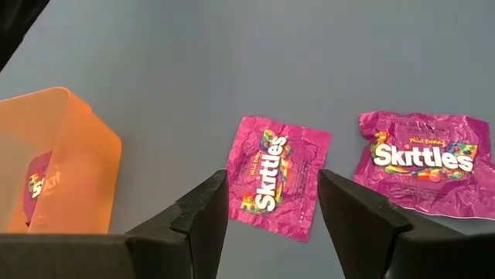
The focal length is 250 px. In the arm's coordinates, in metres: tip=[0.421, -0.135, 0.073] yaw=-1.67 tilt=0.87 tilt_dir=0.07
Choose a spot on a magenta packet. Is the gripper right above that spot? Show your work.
Magenta packet: at (277, 156)
Where the gripper would land: (285, 220)
Error right in the picture ≈ -0.003 m
Error up in the picture ≈ 0.047 m
Picture right, in the arm's axes = (cos(yaw), sin(yaw)) = (cos(-1.67), sin(-1.67)) = (-0.099, -0.995)
Picture up, in the arm's axes = (-sin(yaw), cos(yaw)) = (0.995, -0.099)
Move = error right * picture right + error up * picture up = -0.003 * (-0.099, -0.995) + 0.047 * (0.995, -0.099) = (0.047, -0.002) m
Target = tip + move = (0.421, -0.135) + (0.047, -0.002) = (0.468, -0.137) m
Distance to move = sqrt(0.047^2 + (-0.002)^2) = 0.047 m
Lined up (within 0.02 m)? 0.047 >= 0.02, so no
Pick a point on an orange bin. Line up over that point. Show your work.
Orange bin: at (49, 121)
Where the gripper would land: (285, 220)
Error right in the picture ≈ -0.196 m
Error up in the picture ≈ 0.085 m
Picture right, in the arm's axes = (cos(yaw), sin(yaw)) = (cos(-1.67), sin(-1.67)) = (-0.099, -0.995)
Picture up, in the arm's axes = (-sin(yaw), cos(yaw)) = (0.995, -0.099)
Move = error right * picture right + error up * picture up = -0.196 * (-0.099, -0.995) + 0.085 * (0.995, -0.099) = (0.104, 0.187) m
Target = tip + move = (0.421, -0.135) + (0.104, 0.187) = (0.525, 0.052) m
Distance to move = sqrt(0.104^2 + 0.187^2) = 0.214 m
Lined up before the move (within 0.02 m)? 0.214 >= 0.02, so no
